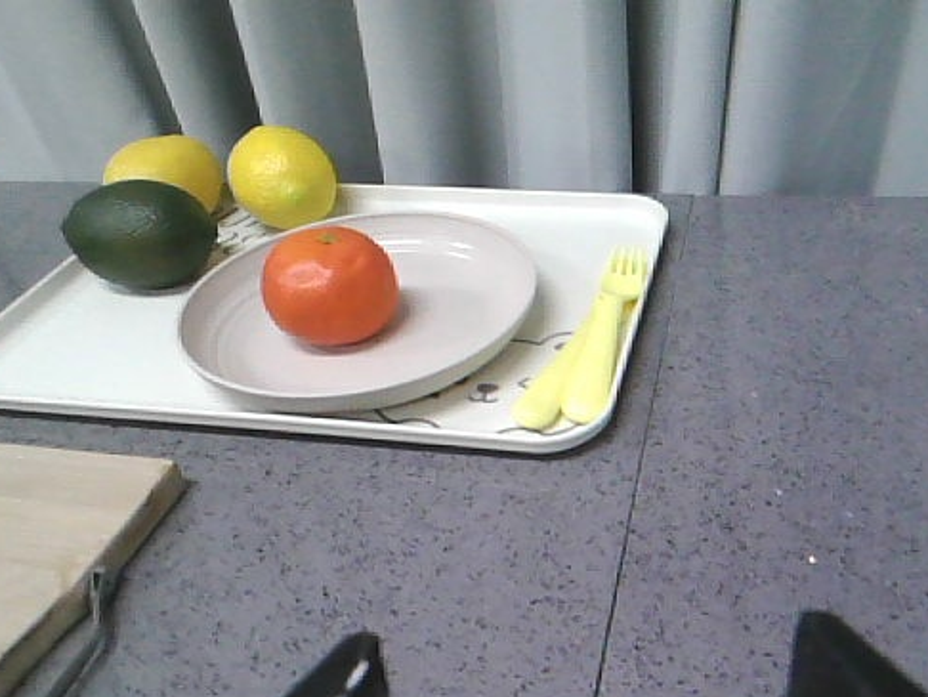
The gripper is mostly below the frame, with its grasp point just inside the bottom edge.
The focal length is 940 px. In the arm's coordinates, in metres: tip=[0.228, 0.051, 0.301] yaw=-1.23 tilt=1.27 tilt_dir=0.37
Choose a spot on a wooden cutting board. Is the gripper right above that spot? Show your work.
Wooden cutting board: pixel (62, 514)
Spot straight below the gripper: below the picture
Gap right in the picture ≈ -0.249 m
Gap up in the picture ≈ 0.234 m
Picture right, in the arm's axes = (cos(yaw), sin(yaw)) = (cos(-1.23), sin(-1.23)) = (0.334, -0.942)
Picture up, in the arm's axes = (-sin(yaw), cos(yaw)) = (0.942, 0.334)
Move = gap right × picture right + gap up × picture up = -0.249 × (0.334, -0.942) + 0.234 × (0.942, 0.334) = (0.137, 0.313) m
Goal = tip + move = (0.228, 0.051) + (0.137, 0.313) = (0.365, 0.364) m
Distance to move = √(0.137² + 0.313²) = 0.342 m
Lined up (within 0.02 m)? 0.342 ≥ 0.02, so no
